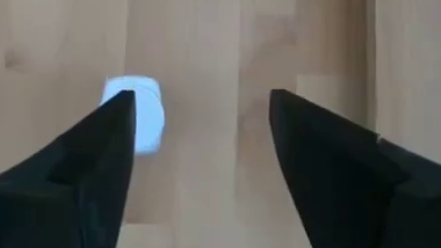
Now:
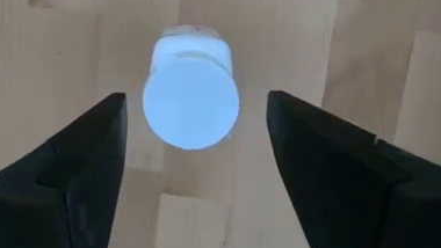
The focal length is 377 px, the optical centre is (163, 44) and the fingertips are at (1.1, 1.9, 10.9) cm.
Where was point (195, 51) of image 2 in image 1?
[142, 85]
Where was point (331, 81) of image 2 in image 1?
[241, 116]
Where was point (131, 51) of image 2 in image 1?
[84, 98]
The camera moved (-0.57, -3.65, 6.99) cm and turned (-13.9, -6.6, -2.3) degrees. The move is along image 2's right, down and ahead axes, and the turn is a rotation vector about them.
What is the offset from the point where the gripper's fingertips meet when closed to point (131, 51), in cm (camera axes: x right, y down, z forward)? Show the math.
Match in image 1: (84, 98)
Lens distortion: small
Corrected for the turn = (84, 98) rotated by (13.9, 6.6, 2.3) degrees = (129, 4)
Shift in y = 4 - 51 = -47 px
Pixels from centre = 4 - 44 = -40 px
Depth = (focal length * move down - pixels from centre * move ahead) / shift = (377 * (-3.65) - (-40) * 6.99) / (-47) = (-1376.05 - (-279.6)) / (-47) = -1096.45 / (-47) = 23.3 cm
Right of the camera = (x - centre x) * depth / focal length = (131 - 163) * 23.3 / 377 = -2.0 cm
Down from the camera = (y - centre y) * depth / focal length = (51 - 44) * 23.3 / 377 = 0.4 cm
From the fingertips = (right, down, depth) - fingertips = (-2.0, 0.4, 23.3) - (1.1, 1.9, 10.9) = (-3.1, -1.5, 12.4) cm
Is that point where the fingertips would close? no
